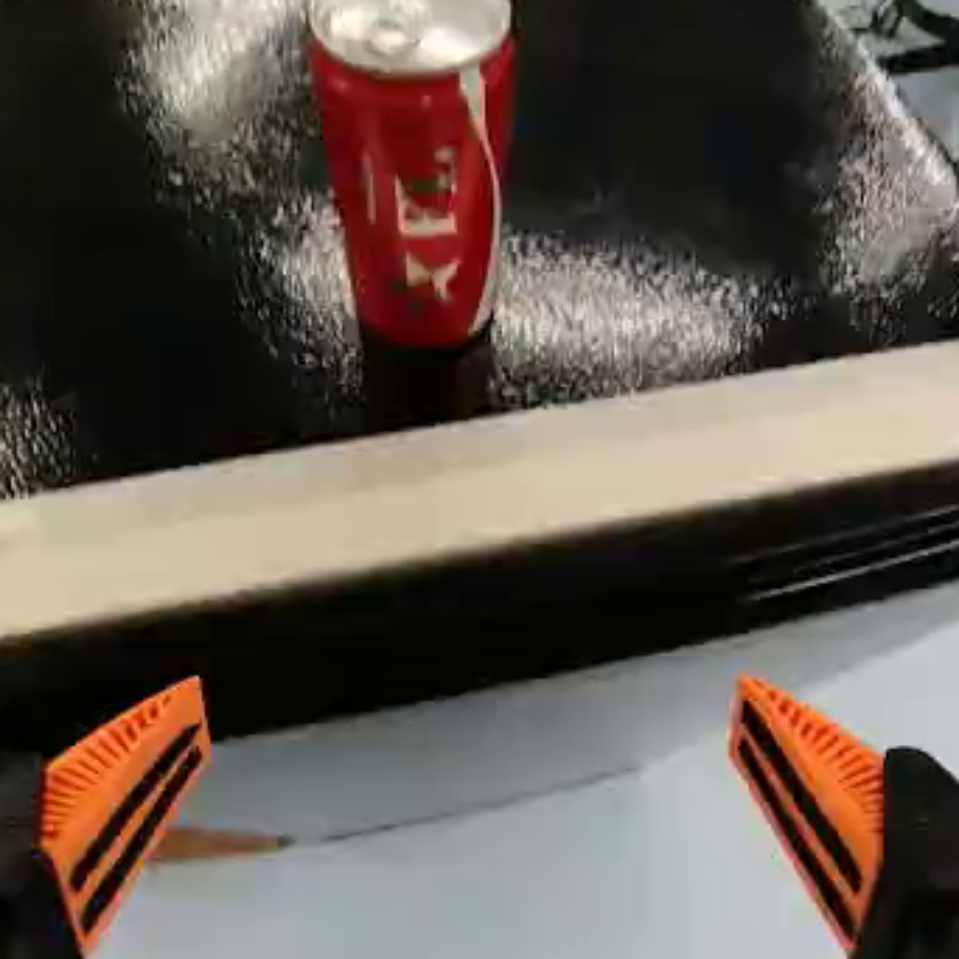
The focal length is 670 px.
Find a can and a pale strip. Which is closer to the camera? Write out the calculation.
Can: at (413, 186), depth ≈ 20.3 cm
Pale strip: at (461, 497), depth ≈ 23.4 cm
Comparison: 20.3 < 23.4
Closer: can
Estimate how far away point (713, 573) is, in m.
0.23
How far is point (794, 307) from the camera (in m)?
0.28
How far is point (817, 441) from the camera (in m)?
0.25
